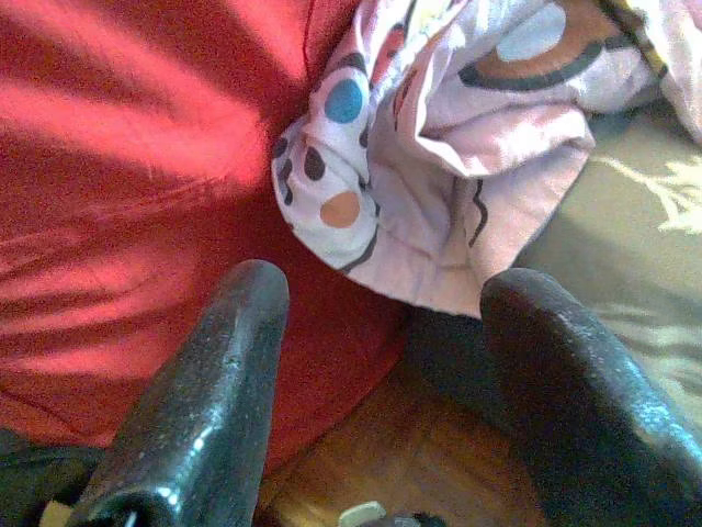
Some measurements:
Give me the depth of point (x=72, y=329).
0.244 m

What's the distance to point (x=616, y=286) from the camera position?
0.302 m

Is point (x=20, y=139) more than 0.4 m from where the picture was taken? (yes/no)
No

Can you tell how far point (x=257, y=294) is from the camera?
0.084 m

